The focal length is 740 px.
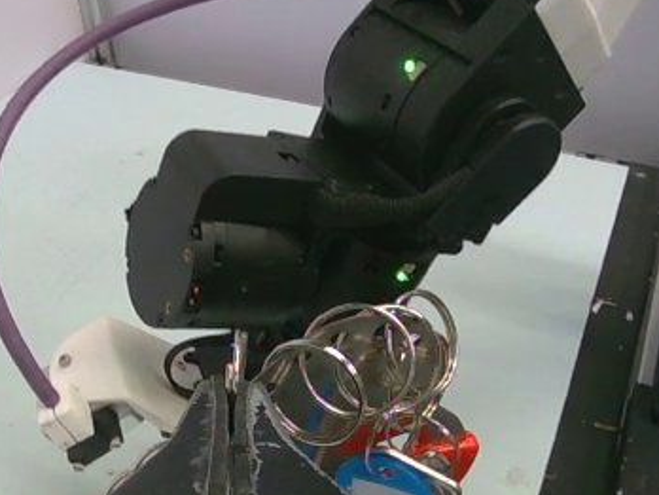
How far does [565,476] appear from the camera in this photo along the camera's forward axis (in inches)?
19.10

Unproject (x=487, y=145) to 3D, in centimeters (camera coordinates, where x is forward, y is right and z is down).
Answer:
(27.2, 5.4, -3.5)

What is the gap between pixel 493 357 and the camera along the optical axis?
22.35 inches

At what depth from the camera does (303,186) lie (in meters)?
0.261

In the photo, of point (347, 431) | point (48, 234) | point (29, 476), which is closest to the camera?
point (347, 431)

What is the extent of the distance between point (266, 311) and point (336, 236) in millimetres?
39

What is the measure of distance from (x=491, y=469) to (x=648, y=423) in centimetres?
11.1

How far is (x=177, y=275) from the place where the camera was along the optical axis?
253 mm

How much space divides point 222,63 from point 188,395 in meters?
0.741

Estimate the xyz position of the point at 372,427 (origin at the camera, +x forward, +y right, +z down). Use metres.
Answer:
(0.167, 0.009, 0.041)

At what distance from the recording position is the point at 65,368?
317mm

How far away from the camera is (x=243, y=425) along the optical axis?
0.387 ft

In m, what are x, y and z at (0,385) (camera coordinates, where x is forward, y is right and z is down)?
(0.517, -0.243, 0.102)

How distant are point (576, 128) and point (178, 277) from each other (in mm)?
706

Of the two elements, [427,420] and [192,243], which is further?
[192,243]

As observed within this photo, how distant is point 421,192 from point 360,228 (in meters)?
0.025

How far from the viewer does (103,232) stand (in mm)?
674

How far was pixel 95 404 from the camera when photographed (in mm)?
313

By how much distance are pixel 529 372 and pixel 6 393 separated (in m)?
0.384

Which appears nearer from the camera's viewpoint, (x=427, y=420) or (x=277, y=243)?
(x=427, y=420)

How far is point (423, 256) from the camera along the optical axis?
296 millimetres

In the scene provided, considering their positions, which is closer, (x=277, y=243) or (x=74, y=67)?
(x=277, y=243)

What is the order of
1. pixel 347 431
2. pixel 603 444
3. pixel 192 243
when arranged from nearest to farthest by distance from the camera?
1. pixel 347 431
2. pixel 192 243
3. pixel 603 444
